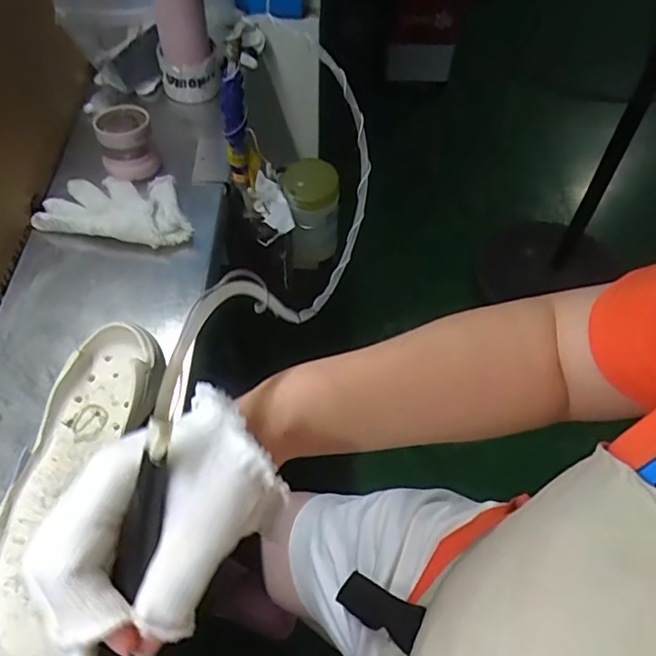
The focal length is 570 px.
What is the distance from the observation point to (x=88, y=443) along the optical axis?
1.620ft

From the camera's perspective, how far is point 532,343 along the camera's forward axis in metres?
0.333

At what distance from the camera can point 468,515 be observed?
495 millimetres

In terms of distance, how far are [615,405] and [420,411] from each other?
0.376 feet

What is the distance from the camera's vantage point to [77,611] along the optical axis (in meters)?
0.219

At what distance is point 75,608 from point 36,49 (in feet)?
2.309

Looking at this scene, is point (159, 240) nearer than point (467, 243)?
Yes

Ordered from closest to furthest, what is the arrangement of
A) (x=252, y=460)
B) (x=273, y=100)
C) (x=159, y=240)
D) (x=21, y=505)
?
1. (x=252, y=460)
2. (x=21, y=505)
3. (x=159, y=240)
4. (x=273, y=100)

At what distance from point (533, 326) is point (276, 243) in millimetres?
533

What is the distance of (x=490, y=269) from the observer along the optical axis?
1657 millimetres

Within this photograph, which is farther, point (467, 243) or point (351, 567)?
point (467, 243)

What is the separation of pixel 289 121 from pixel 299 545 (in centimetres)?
83.5

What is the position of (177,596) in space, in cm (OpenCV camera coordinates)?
(-6.1, 10.8, 23.0)

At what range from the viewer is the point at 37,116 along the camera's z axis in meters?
0.697

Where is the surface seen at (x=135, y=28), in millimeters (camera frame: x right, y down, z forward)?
(-289, -449, 856)

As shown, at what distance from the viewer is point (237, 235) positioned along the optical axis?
31.27 inches

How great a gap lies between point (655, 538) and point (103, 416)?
442mm

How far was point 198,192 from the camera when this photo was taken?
0.717 meters

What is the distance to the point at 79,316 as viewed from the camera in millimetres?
603

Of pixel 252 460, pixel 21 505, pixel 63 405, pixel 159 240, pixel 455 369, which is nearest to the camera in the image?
pixel 252 460

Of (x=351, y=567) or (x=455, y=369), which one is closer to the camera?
(x=455, y=369)

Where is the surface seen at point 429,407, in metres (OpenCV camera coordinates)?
(0.057, 0.045, 0.322)

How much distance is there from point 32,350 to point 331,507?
0.350 m
